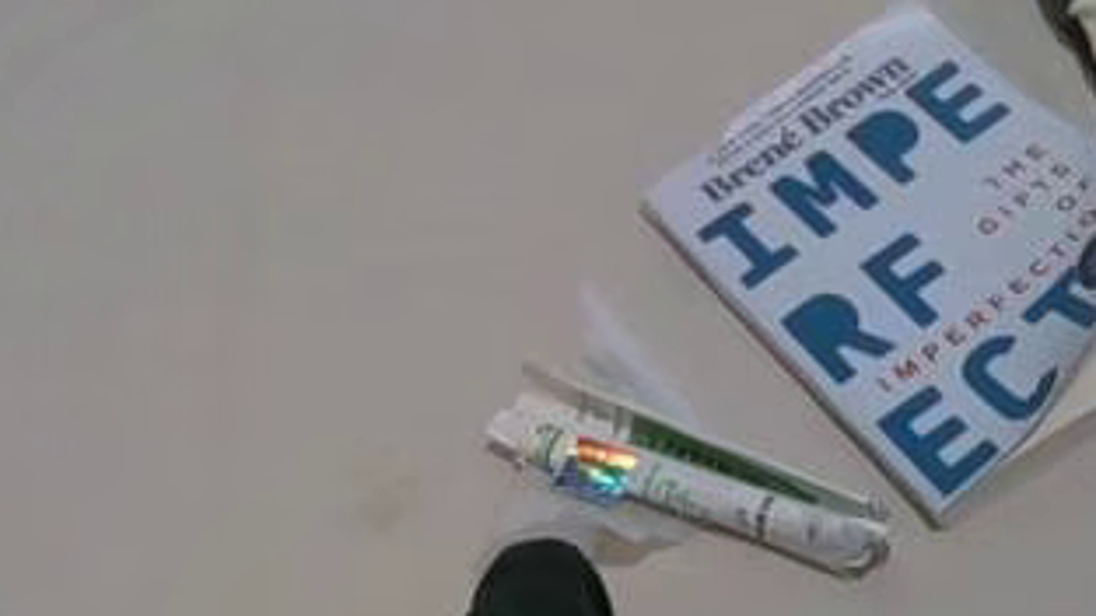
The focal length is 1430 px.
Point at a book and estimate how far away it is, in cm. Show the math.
Location: (936, 246)
Edges: (796, 373), (1094, 135)
Size in the image = sqrt((1094 - 796)^2 + (373 - 135)^2) = 381 px
Physical size ≈ 14.2 cm
Distance = focal length * physical size / size in the image = 1430 * 14.2 / 381 = 53.3 cm
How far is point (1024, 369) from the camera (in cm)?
47.4
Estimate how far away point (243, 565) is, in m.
0.47
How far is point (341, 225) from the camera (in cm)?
58.4
